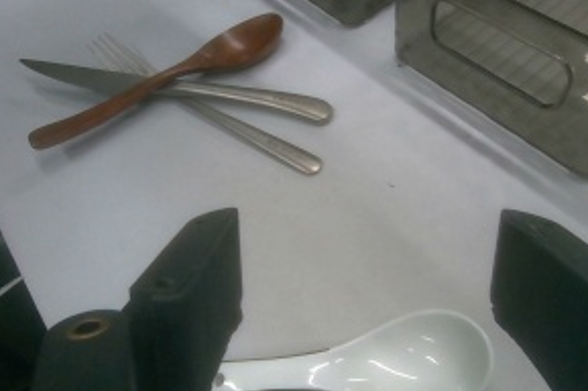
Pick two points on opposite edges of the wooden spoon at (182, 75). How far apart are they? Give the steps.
Physical size ≈ 17.8 cm
Edges: (38, 148), (282, 26)
Apparent size = √((282 - 38)² + (148 - 26)²) = 273 px
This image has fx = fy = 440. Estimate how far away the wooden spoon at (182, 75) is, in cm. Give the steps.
Distance from the camera = focal length · physical size / apparent size = 440 · 17.8 / 273 = 28.7 cm
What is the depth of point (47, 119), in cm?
30.7
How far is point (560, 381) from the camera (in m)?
0.08
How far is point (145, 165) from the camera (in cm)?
27.6
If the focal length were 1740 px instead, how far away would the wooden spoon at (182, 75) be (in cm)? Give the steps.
Distance from the camera = focal length · physical size / apparent size = 1740 · 17.8 / 273 = 113.5 cm
